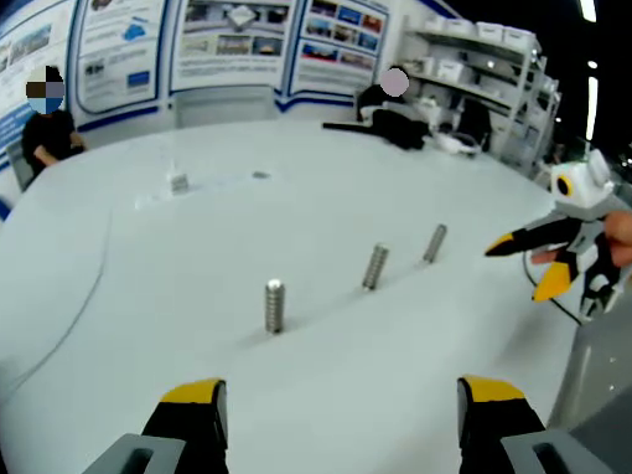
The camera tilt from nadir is 55°.
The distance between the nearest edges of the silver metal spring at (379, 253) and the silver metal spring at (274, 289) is 10.4 cm.
